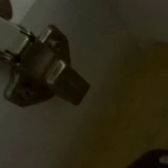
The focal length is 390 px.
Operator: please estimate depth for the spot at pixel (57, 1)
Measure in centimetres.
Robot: Approx. 24.3 centimetres.
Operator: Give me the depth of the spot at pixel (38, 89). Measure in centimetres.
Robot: Approx. 25.5 centimetres.
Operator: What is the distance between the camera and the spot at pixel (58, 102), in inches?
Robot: Approx. 11.0 inches.
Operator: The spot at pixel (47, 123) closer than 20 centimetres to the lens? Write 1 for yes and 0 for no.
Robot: 0
